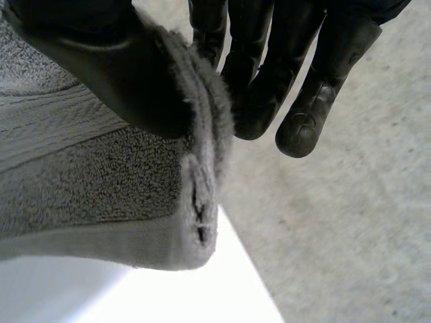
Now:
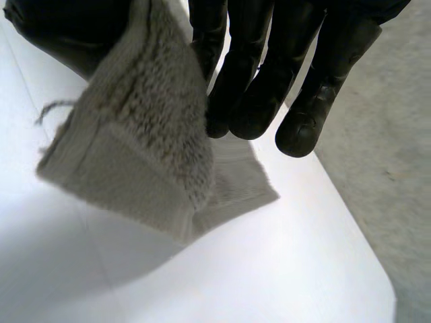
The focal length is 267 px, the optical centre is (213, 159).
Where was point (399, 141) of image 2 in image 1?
[292, 190]
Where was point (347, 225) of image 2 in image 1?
[246, 276]
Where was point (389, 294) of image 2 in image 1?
out of view
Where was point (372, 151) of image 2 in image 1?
[269, 198]
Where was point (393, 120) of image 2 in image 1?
[286, 170]
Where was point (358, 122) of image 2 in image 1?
[256, 169]
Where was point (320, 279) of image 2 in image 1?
out of view
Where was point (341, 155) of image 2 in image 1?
[241, 201]
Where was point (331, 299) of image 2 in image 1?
out of view
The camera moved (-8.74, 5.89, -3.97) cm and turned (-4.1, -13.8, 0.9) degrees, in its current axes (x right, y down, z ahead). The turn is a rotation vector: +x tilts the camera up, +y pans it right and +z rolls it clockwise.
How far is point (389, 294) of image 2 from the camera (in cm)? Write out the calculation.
Same point in image 1: out of view, so can't triangulate
Depth ~ 54.6 cm
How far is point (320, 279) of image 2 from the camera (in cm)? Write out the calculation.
Same point in image 1: out of view, so can't triangulate
Depth ~ 40.3 cm
